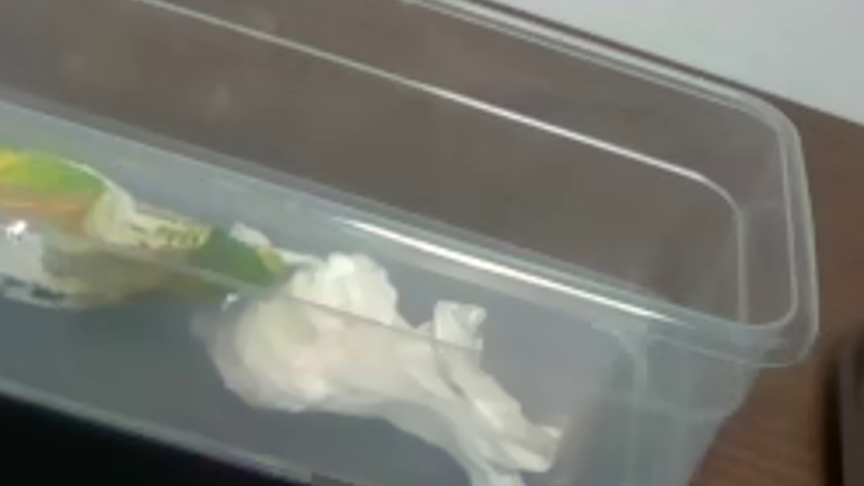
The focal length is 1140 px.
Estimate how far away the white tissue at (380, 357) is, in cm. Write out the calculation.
Physical size ≈ 8.1 cm
Opposite edges: (235, 302), (520, 410)
Size in pixels = √((520 − 235)² + (410 − 302)²) = 305 px
Distance from the camera = focal length × physical size / size in pixels = 1140 × 8.1 / 305 = 30.3 cm
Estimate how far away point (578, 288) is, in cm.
27.6
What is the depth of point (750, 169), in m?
0.379
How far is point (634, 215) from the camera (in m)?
0.406
